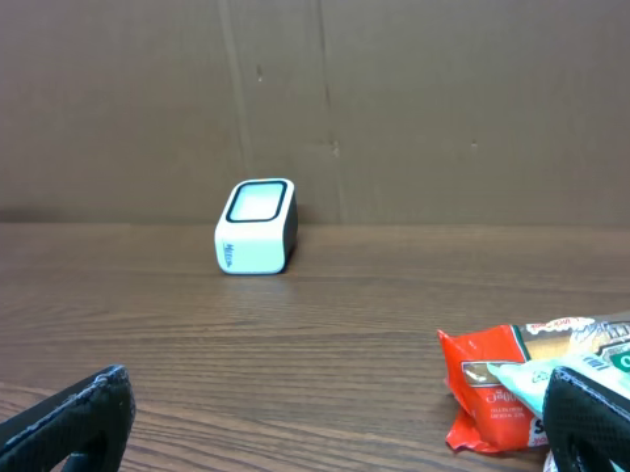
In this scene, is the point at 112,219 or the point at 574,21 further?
the point at 112,219

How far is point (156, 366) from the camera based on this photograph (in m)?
0.407

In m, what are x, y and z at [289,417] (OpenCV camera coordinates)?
(-0.019, 0.140, 0.330)

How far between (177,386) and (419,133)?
423 mm

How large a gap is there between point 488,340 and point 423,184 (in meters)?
0.337

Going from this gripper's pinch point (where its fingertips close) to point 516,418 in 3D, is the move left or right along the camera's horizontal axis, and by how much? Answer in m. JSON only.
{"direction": "right", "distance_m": 0.124}

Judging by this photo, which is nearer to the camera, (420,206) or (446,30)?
(446,30)

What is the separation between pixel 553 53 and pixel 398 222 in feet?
0.959

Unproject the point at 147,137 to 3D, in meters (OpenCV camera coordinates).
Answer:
(-0.273, -0.162, 0.708)

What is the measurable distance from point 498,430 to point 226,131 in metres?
0.546

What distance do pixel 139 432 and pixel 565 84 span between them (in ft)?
1.875

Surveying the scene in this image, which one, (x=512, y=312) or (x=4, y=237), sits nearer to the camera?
(x=512, y=312)

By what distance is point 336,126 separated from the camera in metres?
0.602

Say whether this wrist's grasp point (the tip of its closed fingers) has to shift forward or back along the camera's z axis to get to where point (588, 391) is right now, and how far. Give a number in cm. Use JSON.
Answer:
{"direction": "back", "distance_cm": 1.8}

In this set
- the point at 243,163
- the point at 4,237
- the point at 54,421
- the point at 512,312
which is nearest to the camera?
the point at 54,421

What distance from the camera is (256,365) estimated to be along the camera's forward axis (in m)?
0.389

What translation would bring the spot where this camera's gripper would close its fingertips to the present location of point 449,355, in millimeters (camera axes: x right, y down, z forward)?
(88, 48, 193)

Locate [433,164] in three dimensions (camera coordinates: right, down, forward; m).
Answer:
(0.165, -0.099, 0.583)

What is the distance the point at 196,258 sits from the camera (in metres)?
0.610

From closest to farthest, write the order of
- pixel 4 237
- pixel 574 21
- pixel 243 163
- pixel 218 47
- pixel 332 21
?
pixel 574 21
pixel 332 21
pixel 218 47
pixel 243 163
pixel 4 237

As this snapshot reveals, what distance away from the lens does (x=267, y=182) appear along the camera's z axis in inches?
23.36

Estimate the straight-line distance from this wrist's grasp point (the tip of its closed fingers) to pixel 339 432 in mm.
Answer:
242

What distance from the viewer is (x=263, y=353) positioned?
40.3 cm

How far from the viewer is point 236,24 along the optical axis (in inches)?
22.93

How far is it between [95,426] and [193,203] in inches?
26.80

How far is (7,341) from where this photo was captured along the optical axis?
0.478 m

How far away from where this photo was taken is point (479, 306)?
0.425 metres
